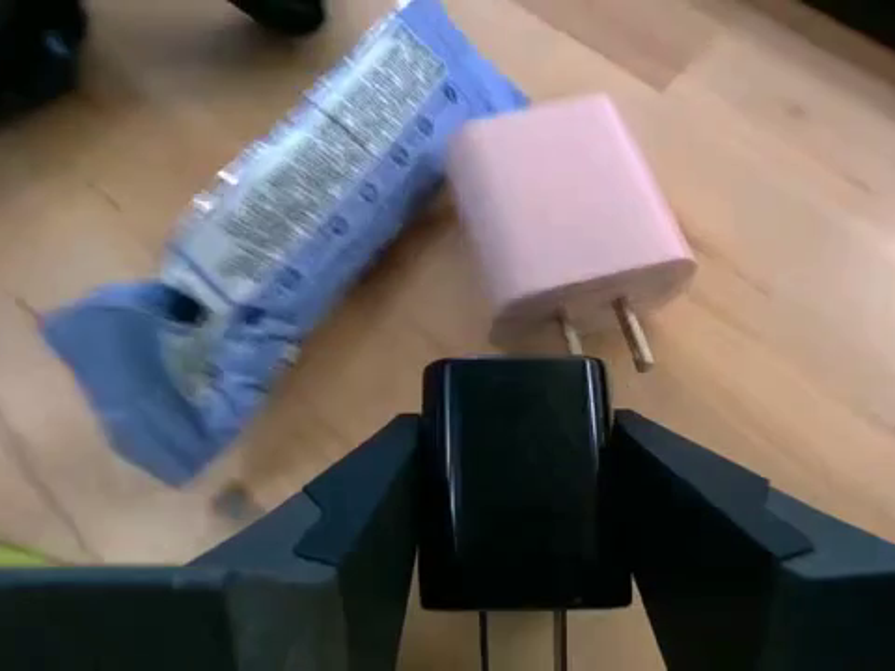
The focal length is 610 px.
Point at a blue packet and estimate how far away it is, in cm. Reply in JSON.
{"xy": [286, 205], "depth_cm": 11.9}
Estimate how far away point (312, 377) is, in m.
0.133
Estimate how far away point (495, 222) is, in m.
0.114
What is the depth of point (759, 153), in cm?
15.7
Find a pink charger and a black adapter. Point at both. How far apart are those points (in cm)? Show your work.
Pink charger: pixel (571, 213), depth ~ 11.6 cm
Black adapter: pixel (517, 448), depth ~ 9.0 cm
Difference in the image plane ~ 4.2 cm
Depth difference = 11.6 - 9.0 = 2.6 cm
Straight-line distance = sqrt(difference in the image plane**2 + depth difference**2) = sqrt(4.2**2 + 2.6**2) = 4.9 cm
